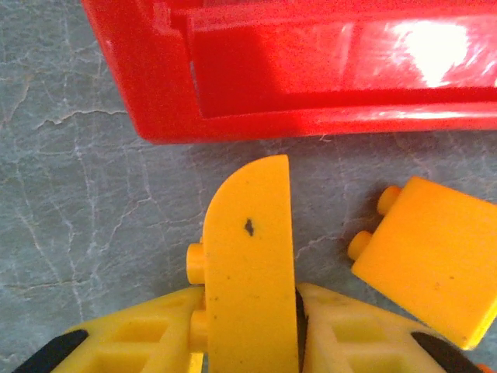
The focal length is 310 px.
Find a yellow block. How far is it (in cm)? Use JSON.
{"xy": [242, 259], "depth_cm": 6.4}
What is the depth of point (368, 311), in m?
0.072
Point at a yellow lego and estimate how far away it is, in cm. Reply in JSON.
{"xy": [429, 256], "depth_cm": 7.1}
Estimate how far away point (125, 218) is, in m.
0.097
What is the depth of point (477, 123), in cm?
6.6
